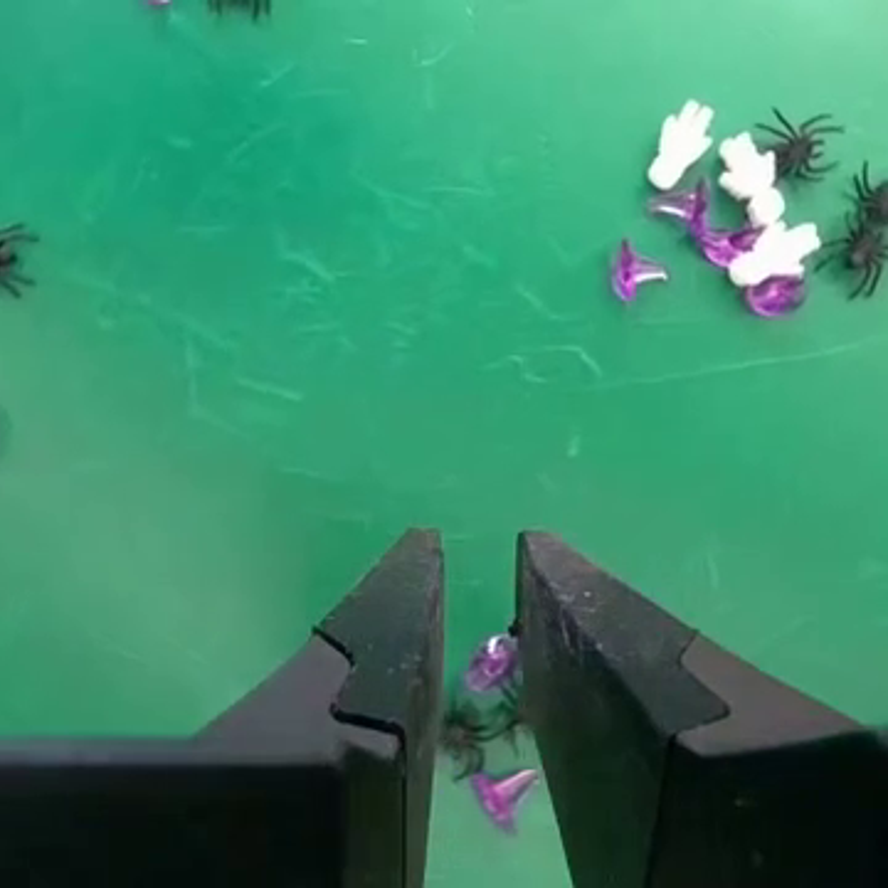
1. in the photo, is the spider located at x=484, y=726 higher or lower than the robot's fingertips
lower
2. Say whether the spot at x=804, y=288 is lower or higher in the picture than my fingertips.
higher
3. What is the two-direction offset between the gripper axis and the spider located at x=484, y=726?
right: 1.3 centimeters, down: 13.9 centimeters
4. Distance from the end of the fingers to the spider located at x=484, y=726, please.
19.3 centimeters
